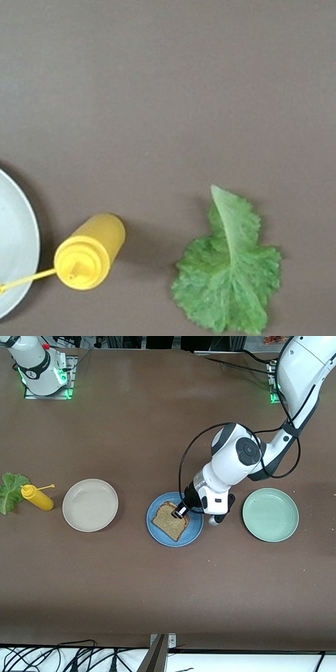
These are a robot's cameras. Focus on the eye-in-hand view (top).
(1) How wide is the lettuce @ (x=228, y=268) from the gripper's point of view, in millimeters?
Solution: ~109 millimeters
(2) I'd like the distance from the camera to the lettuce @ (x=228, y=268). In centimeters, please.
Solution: ~57.7 centimeters
